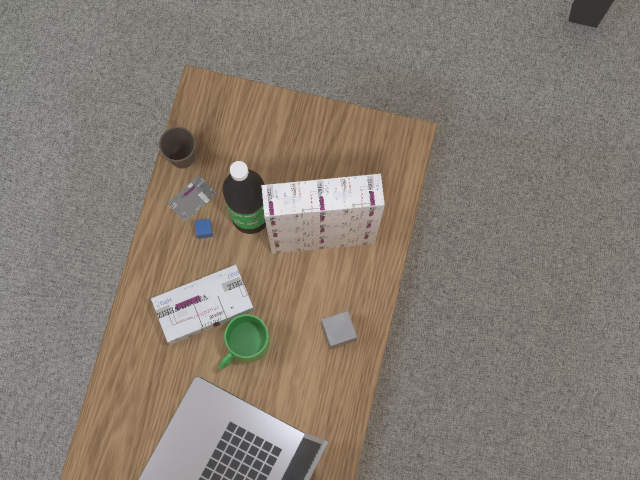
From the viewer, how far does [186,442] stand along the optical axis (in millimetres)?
1787

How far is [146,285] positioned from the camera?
6.127 feet

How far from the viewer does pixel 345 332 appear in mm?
1794

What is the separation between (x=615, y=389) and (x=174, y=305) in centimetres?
130.7

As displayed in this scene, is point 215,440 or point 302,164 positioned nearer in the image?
point 215,440

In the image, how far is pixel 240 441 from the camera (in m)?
1.787

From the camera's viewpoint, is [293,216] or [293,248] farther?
[293,248]

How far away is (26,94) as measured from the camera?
272.0 cm

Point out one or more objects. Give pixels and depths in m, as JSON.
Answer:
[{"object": "box", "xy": [202, 304], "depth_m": 1.818}, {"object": "mug", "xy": [245, 340], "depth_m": 1.839}]

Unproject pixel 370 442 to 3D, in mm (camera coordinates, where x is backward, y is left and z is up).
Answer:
(-2499, -132, -529)

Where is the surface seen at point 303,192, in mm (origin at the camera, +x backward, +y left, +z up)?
(-1613, 28, 80)

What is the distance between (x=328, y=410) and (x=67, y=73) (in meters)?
1.426

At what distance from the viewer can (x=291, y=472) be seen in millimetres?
1705

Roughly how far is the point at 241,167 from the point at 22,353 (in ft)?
4.019

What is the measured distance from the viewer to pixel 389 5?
2788 millimetres

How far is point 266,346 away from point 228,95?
1.749 feet

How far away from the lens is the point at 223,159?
6.325 feet
